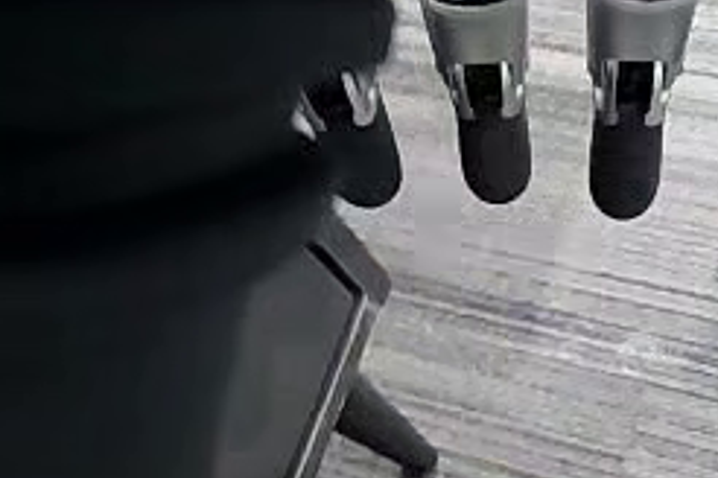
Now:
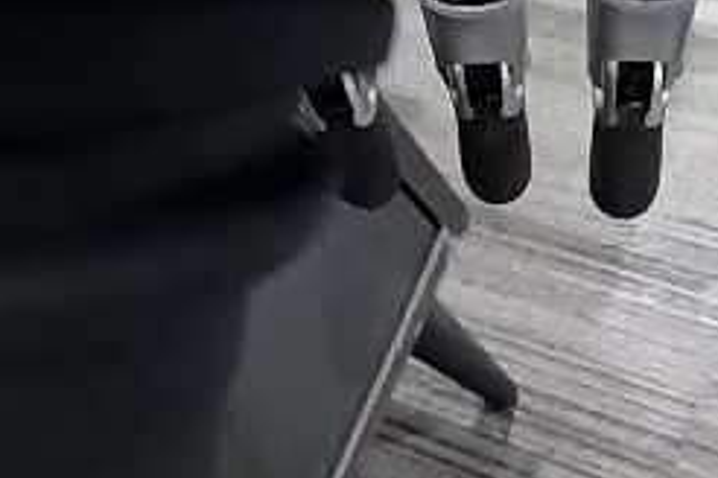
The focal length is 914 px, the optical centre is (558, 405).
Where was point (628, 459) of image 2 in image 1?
out of view
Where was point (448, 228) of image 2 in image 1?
[368, 295]
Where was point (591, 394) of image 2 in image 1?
[515, 455]
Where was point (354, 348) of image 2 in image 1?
[277, 424]
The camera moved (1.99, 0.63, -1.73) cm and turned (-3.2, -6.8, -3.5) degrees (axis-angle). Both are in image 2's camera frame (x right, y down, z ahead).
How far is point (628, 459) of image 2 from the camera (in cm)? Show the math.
Same point in image 1: out of view, so can't triangulate
Depth by eye ~ 61.2 cm
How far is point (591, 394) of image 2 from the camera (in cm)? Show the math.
Same point in image 1: (515, 455)
Lens distortion: small
Without the rotation = (515, 455) rotated by (3.2, 6.8, 3.5) degrees = (622, 405)
Shift in x = 622 - 591 = 31 px
Pixels from centre = 622 - 558 = 64 px
Depth = (focal length * move right - pixels from centre * move ahead) / shift = (914 * 1.99 - 64 * (-1.73)) / 31 = (1818.86 - (-110.72)) / 31 = 1929.58 / 31 = 62.2 cm
